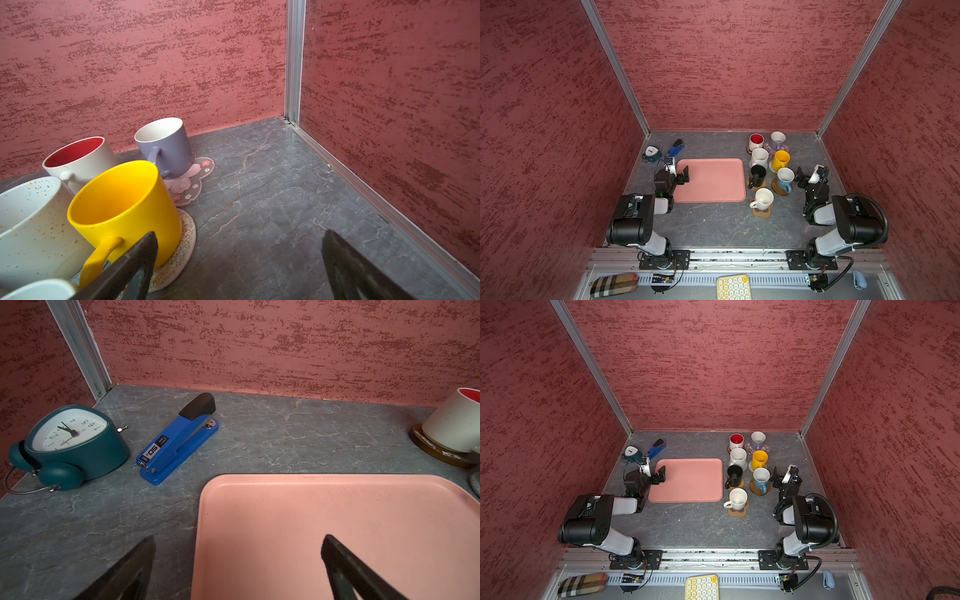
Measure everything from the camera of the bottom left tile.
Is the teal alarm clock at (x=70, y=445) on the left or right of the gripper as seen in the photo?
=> left
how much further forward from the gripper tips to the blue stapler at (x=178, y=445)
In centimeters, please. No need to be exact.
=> around 15 cm
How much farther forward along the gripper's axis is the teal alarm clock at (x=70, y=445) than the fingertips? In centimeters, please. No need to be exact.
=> around 11 cm
